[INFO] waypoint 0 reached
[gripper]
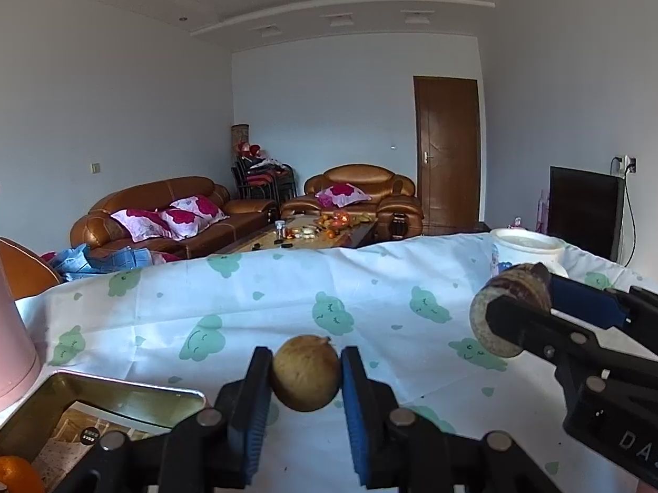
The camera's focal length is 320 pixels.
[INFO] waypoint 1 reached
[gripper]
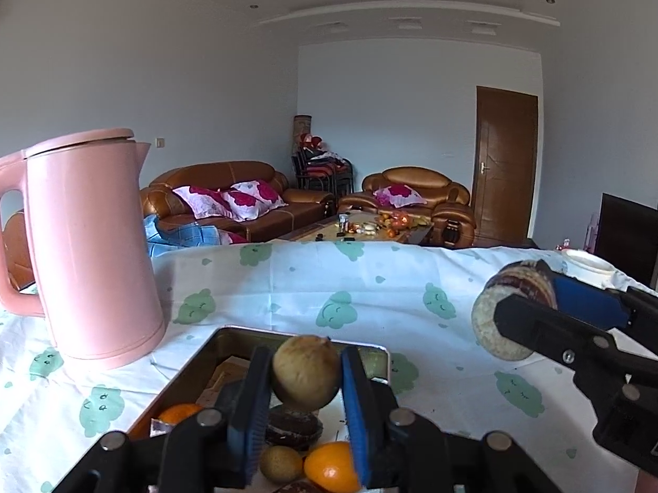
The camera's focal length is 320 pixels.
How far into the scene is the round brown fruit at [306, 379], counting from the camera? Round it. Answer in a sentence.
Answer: The camera is 10 centimeters from the round brown fruit at [306, 379].
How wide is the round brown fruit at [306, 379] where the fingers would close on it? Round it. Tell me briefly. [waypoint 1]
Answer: roughly 2 centimeters
